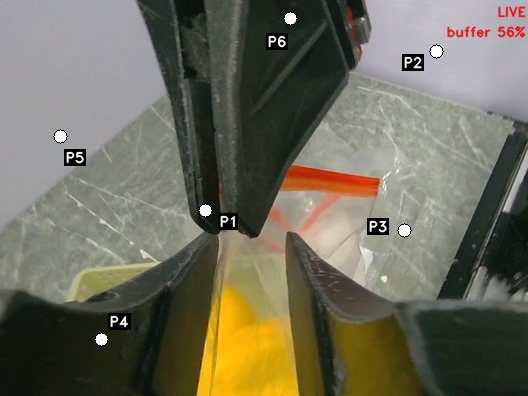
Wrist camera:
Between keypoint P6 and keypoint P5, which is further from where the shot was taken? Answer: keypoint P5
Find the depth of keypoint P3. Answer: about 0.522 metres
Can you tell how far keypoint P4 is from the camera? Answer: about 0.049 metres
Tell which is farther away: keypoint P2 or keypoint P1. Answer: keypoint P2
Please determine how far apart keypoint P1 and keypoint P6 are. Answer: about 0.072 metres
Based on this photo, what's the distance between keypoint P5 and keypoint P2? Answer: about 0.777 metres
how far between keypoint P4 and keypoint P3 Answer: about 0.536 metres
